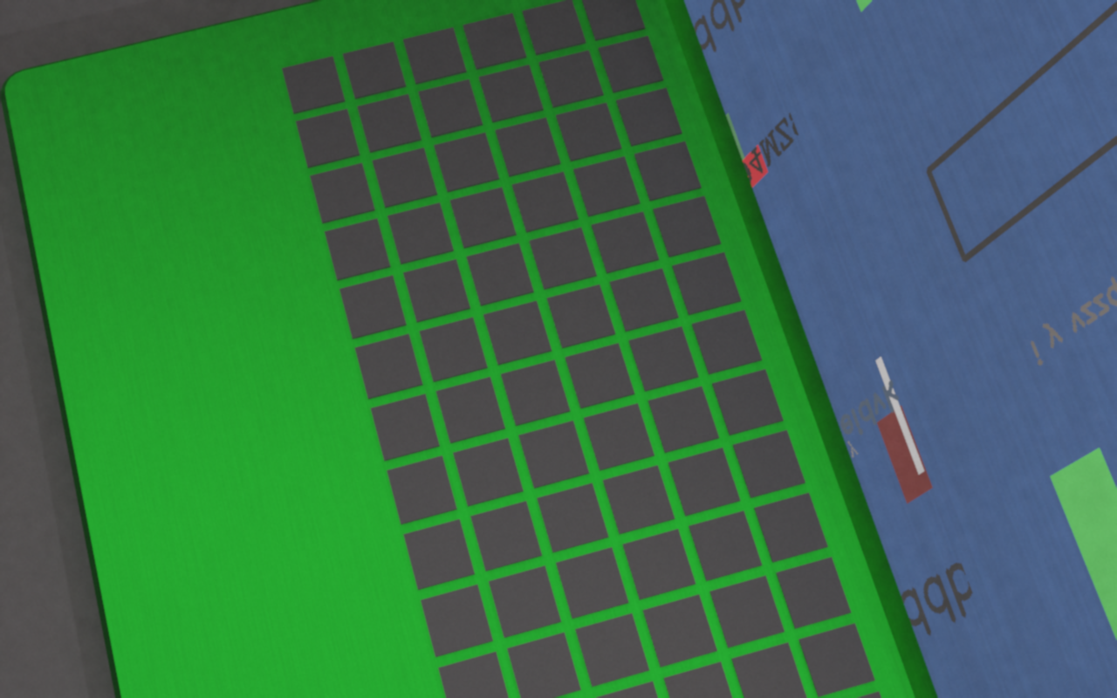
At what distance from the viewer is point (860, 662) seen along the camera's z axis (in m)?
0.46

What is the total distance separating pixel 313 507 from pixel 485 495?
4.8cm

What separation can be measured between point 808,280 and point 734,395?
0.126ft

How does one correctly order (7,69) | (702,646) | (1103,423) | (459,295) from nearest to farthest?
(1103,423), (702,646), (459,295), (7,69)

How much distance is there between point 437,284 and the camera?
0.49 metres

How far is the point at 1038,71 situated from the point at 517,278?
0.16m

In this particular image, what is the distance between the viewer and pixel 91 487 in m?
0.47

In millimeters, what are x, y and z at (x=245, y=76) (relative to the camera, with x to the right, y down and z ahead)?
(-95, -83, 520)

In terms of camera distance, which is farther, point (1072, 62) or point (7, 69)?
point (7, 69)

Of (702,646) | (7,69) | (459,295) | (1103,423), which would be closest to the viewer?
(1103,423)

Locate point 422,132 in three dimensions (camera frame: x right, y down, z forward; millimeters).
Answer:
(-41, -65, 514)

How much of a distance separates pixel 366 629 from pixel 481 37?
0.19m

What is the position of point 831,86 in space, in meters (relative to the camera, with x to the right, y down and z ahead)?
(0.074, -0.071, 0.464)

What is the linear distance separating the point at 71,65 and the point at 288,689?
205mm

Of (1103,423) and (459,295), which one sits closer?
(1103,423)

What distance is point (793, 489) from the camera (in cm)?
47.4

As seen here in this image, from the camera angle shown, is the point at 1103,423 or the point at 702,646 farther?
the point at 702,646

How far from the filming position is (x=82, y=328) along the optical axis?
489mm

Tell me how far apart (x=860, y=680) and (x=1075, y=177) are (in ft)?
0.48

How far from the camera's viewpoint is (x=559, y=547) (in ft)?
1.53

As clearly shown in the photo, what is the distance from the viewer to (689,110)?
0.52 metres

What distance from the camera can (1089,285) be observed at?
391 mm

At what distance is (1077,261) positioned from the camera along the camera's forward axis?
393 millimetres
